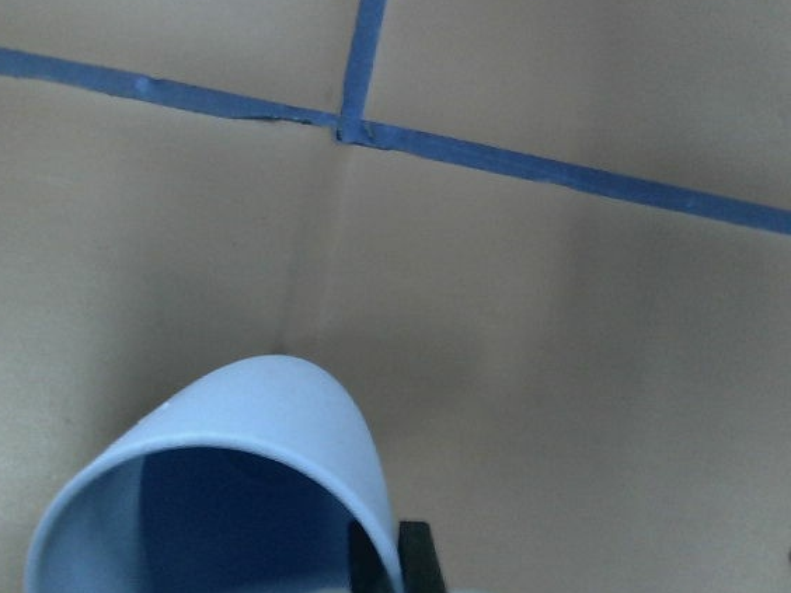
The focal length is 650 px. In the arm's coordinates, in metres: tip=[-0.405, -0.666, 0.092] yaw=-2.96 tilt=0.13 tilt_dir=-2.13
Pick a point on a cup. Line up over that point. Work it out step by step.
Cup: pixel (216, 510)
Where the gripper would land: (358, 466)
Gap right in the picture ≈ -0.051 m
Gap up in the picture ≈ -0.005 m
Picture right, in the arm's axes = (cos(yaw), sin(yaw)) = (cos(-2.96), sin(-2.96)) = (-0.984, -0.181)
Picture up, in the arm's axes = (-sin(yaw), cos(yaw)) = (0.181, -0.984)
Move = gap right × picture right + gap up × picture up = -0.051 × (-0.984, -0.181) + (-0.005) × (0.181, -0.984) = (0.049, 0.014) m
Goal = tip + move = (-0.405, -0.666) + (0.049, 0.014) = (-0.356, -0.652) m
Distance to move = √(0.049² + 0.014²) = 0.051 m
Lined up to begin with (within 0.02 m)? 0.051 ≥ 0.02, so no
